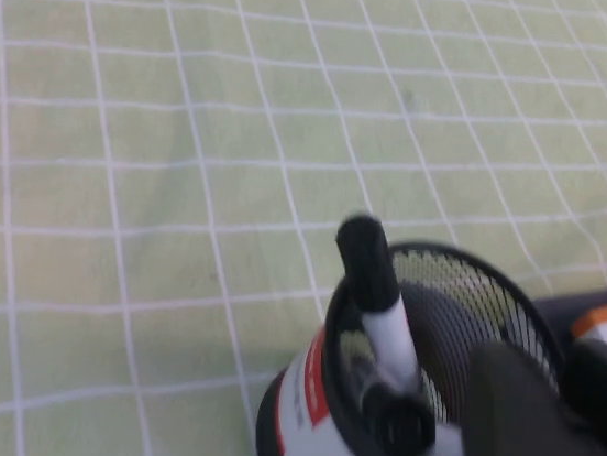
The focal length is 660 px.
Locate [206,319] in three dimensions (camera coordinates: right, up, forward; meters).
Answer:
(-0.046, -0.043, 0.311)

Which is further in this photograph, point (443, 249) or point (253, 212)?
point (253, 212)

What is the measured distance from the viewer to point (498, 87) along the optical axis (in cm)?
48.5

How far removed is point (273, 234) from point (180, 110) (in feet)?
0.302

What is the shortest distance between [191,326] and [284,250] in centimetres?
6.7

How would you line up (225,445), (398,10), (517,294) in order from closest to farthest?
(517,294) → (225,445) → (398,10)

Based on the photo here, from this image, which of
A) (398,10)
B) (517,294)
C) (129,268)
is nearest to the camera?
(517,294)

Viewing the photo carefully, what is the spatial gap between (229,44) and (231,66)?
0.062 feet

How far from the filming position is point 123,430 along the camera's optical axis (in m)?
0.272

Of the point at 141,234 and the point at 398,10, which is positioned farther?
the point at 398,10

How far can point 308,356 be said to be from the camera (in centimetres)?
23.9

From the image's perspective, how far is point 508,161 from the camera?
44.4 cm

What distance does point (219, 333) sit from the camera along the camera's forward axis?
0.310 m

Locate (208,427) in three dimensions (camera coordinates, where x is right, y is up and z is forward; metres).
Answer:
(-0.041, -0.086, 0.283)

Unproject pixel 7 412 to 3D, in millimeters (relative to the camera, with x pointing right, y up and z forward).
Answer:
(-118, -73, 261)

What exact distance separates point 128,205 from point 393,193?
0.154 meters

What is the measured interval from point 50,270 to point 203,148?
11.1 centimetres

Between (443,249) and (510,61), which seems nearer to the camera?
(443,249)

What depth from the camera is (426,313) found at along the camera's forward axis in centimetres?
26.5

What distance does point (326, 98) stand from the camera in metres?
0.423

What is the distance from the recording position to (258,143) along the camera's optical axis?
38.4 centimetres

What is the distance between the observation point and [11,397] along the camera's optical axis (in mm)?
265

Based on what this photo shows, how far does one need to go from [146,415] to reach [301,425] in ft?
0.256
